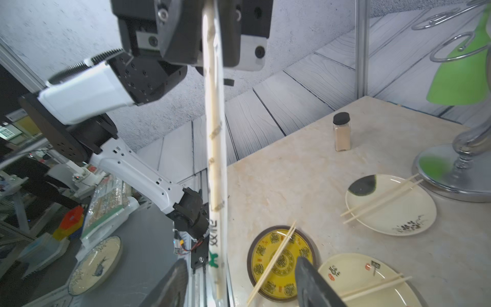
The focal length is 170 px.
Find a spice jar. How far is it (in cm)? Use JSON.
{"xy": [342, 132], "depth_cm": 50.0}
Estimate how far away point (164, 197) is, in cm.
40.1
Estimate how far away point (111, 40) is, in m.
0.494
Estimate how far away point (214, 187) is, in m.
0.087
